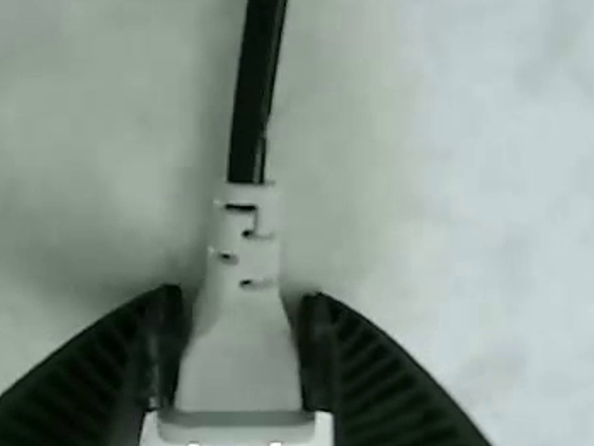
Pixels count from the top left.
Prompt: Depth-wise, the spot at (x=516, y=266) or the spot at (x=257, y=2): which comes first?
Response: Weighing the spot at (x=516, y=266) against the spot at (x=257, y=2) for camera distance, the nearer is the spot at (x=257, y=2).

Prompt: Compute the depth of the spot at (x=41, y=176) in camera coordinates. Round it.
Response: The distance between the lens and the spot at (x=41, y=176) is 5 inches.

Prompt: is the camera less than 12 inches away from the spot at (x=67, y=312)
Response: yes

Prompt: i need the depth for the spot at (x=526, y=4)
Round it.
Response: The range from the camera to the spot at (x=526, y=4) is 5 inches.

